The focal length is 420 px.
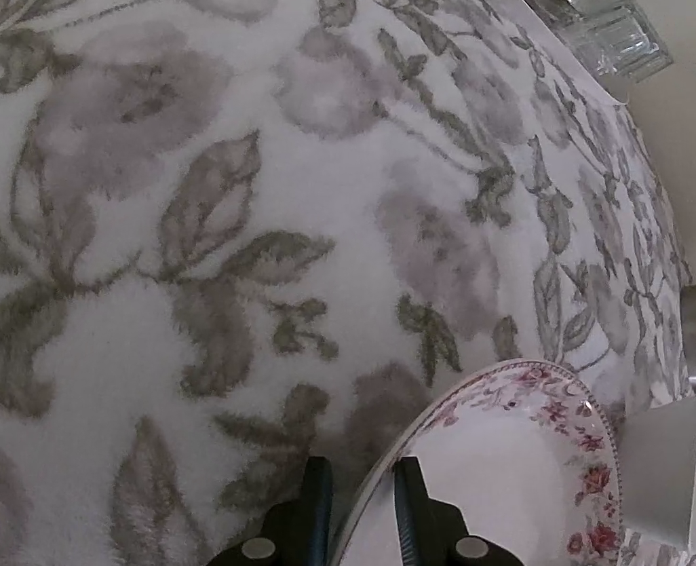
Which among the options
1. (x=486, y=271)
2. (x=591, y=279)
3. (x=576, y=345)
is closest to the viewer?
(x=486, y=271)

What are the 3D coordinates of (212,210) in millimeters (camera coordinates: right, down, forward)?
(-40, -23, 120)

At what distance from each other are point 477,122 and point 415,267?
0.337ft

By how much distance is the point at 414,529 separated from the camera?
0.260 feet

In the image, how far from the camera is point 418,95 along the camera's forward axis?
18.3cm

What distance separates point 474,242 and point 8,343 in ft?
0.570

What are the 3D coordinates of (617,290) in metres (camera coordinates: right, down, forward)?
(0.190, -0.003, 0.252)

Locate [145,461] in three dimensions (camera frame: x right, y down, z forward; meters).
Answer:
(-0.054, 0.044, 0.093)

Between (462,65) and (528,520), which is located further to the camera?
(462,65)

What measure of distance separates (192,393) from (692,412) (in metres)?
0.264

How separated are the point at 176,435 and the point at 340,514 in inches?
2.19

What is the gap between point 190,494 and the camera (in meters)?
0.096

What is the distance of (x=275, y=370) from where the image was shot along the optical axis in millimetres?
118

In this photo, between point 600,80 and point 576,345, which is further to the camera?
point 600,80

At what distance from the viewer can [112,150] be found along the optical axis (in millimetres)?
108

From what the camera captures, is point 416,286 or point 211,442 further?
point 416,286

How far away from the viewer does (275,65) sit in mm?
146

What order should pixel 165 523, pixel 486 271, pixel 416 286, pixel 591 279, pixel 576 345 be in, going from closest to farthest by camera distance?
pixel 165 523
pixel 416 286
pixel 486 271
pixel 576 345
pixel 591 279

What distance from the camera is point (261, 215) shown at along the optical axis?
0.419 feet

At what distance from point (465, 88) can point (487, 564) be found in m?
0.220

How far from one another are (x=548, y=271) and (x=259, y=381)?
161mm

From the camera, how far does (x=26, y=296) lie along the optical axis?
87mm

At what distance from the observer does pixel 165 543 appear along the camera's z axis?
8.8 centimetres
